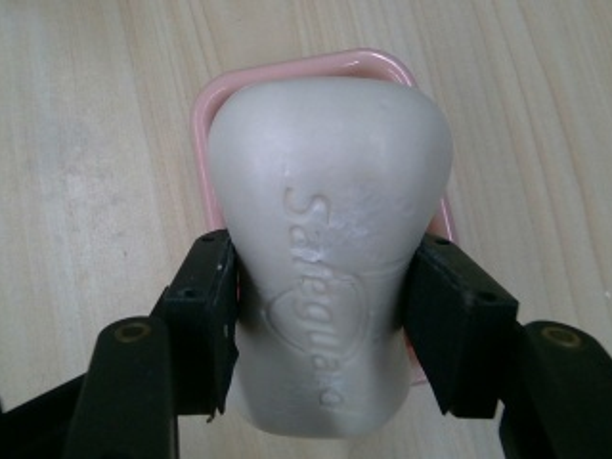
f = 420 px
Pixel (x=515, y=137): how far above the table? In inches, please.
0.0

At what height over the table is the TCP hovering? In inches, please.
2.6

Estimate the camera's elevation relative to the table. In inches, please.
7.0

